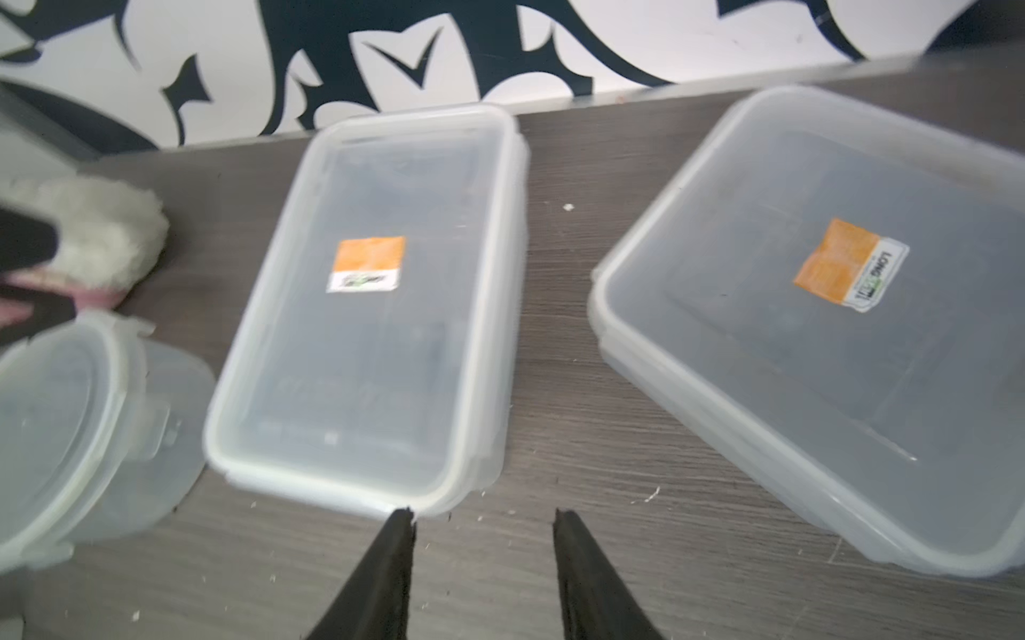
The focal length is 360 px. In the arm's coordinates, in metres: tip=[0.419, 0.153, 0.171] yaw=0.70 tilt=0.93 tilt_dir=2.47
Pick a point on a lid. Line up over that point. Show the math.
Lid: at (336, 421)
Going straight down, the gripper lands at: (557, 515)
Offset right in the image ≈ -0.092 m
Offset up in the image ≈ 0.038 m
Image right, in the arm's axes = (cos(yaw), sin(yaw)) = (cos(0.70), sin(0.70)) = (0.765, 0.644)
Image up, in the arm's axes = (-sin(yaw), cos(yaw)) = (-0.644, 0.765)
Move = offset right × image right + offset up × image up = -0.092 × (0.765, 0.644) + 0.038 × (-0.644, 0.765) = (-0.095, -0.030) m
Target = tip + move = (0.419, 0.153) + (-0.095, -0.030) = (0.324, 0.123) m
Length of the move = √((-0.095)² + (-0.030)²) = 0.100 m
Lined up already (within 0.02 m)? 0.100 ≥ 0.02, so no
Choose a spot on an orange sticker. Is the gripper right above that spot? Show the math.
Orange sticker: at (368, 258)
Going straight down, the gripper lands at: (557, 515)
Offset right in the image ≈ -0.086 m
Offset up in the image ≈ 0.122 m
Image right, in the arm's axes = (cos(yaw), sin(yaw)) = (cos(0.70), sin(0.70)) = (0.765, 0.644)
Image up, in the arm's axes = (-sin(yaw), cos(yaw)) = (-0.644, 0.765)
Move = offset right × image right + offset up × image up = -0.086 × (0.765, 0.644) + 0.122 × (-0.644, 0.765) = (-0.144, 0.038) m
Target = tip + move = (0.419, 0.153) + (-0.144, 0.038) = (0.275, 0.191) m
Length of the move = √((-0.144)² + 0.038²) = 0.149 m
Lined up (within 0.02 m)? 0.149 ≥ 0.02, so no
